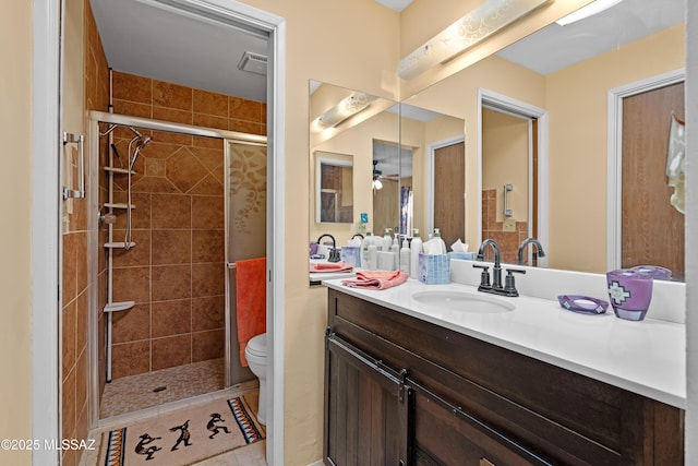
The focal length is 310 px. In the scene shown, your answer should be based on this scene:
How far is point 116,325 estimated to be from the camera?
255 centimetres

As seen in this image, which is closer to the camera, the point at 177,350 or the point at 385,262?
the point at 385,262

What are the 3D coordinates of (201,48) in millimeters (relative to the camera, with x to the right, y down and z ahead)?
(-1019, -1271, 2172)

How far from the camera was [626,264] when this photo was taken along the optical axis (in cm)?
101

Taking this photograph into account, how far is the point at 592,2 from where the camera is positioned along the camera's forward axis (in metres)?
1.09

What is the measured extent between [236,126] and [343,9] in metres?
1.68

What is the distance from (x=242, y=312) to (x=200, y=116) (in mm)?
1819

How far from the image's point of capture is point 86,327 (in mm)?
1761

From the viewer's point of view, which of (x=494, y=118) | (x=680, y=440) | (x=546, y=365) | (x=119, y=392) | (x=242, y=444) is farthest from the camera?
(x=119, y=392)

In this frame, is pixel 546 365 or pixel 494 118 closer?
pixel 546 365

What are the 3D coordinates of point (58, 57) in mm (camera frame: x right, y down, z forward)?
(-980, -592, 1062)

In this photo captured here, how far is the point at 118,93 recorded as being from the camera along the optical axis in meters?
2.53

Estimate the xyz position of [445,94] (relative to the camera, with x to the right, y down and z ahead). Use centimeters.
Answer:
(51, -74, 168)

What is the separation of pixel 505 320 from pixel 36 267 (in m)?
1.45

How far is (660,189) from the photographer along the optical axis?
939 millimetres

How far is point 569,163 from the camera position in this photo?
3.83 ft

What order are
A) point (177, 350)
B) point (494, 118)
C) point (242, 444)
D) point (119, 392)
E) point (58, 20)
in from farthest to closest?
point (177, 350) > point (119, 392) > point (242, 444) > point (494, 118) > point (58, 20)

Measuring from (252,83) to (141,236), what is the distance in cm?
159

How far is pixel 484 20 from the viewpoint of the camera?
4.65 ft

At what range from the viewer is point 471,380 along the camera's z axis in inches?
33.1

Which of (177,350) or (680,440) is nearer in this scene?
(680,440)

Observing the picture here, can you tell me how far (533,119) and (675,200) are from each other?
0.55 meters

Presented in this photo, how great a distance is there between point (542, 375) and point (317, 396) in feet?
4.01
